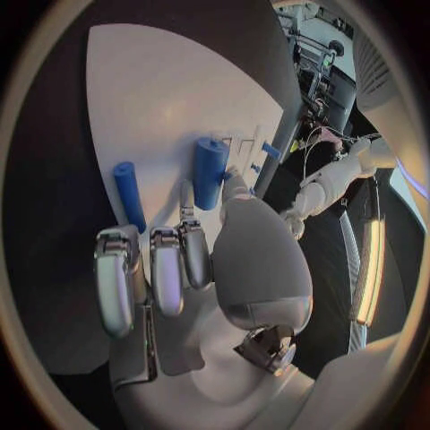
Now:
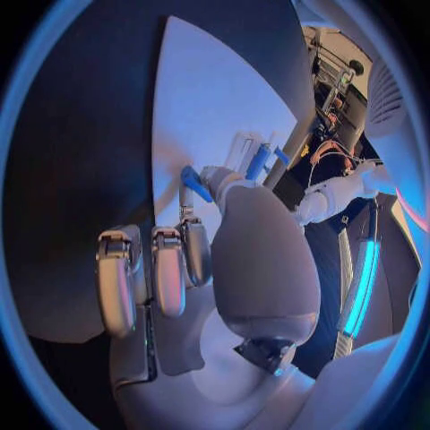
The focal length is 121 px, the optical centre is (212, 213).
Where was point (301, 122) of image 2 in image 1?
[288, 112]
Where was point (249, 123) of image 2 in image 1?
[227, 120]
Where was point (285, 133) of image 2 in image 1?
[272, 126]
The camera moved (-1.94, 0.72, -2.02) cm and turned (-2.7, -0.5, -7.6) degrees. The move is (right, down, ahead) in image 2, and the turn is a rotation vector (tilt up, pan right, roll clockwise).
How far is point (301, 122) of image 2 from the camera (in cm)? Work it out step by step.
In image 1: (288, 112)
Lens distortion: too large to triangulate
Depth by eye: about 31.2 cm
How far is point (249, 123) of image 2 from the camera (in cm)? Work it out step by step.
In image 1: (227, 120)
Lens distortion: too large to triangulate
Depth by eye: about 14.2 cm
